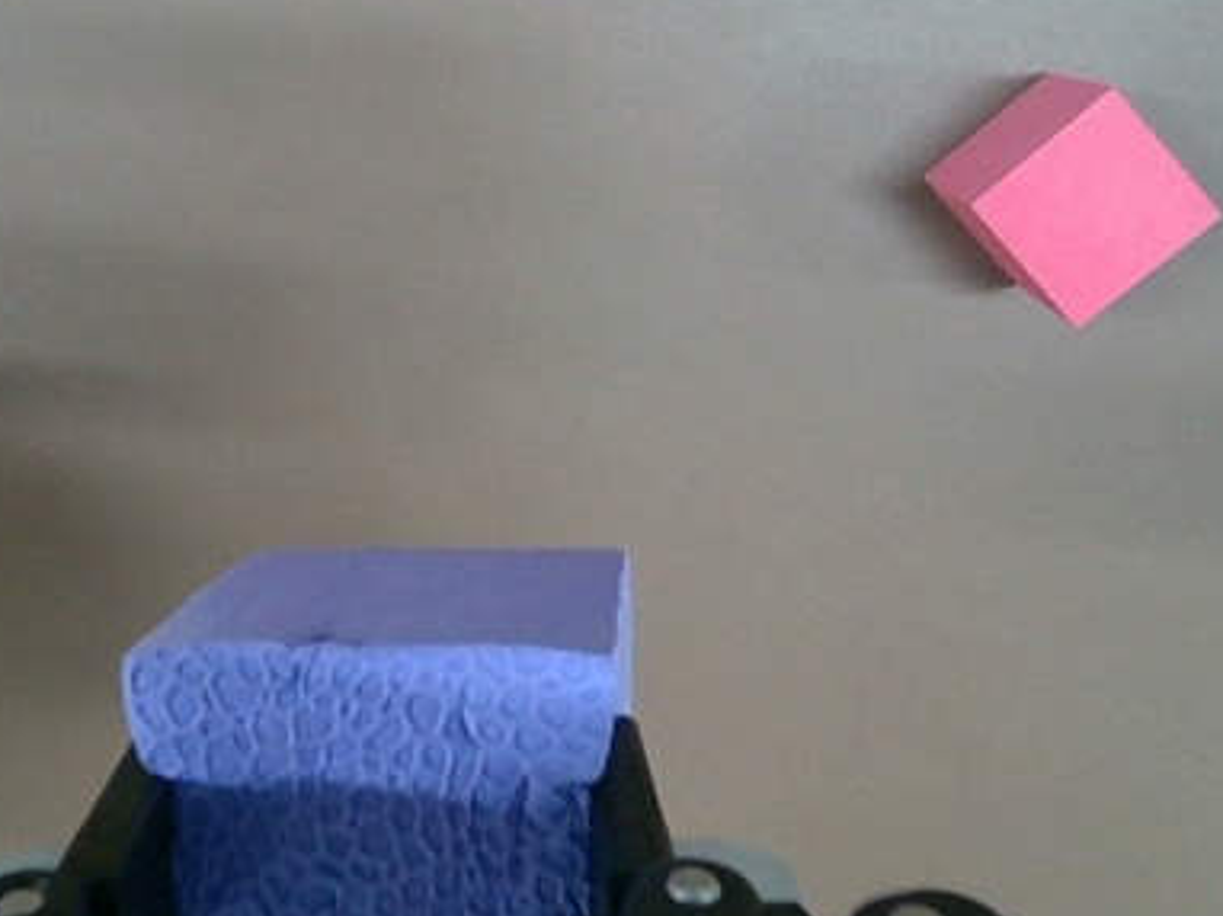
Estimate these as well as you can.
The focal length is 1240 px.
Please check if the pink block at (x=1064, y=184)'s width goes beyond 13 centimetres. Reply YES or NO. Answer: NO
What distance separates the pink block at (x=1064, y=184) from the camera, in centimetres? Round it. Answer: 41 centimetres
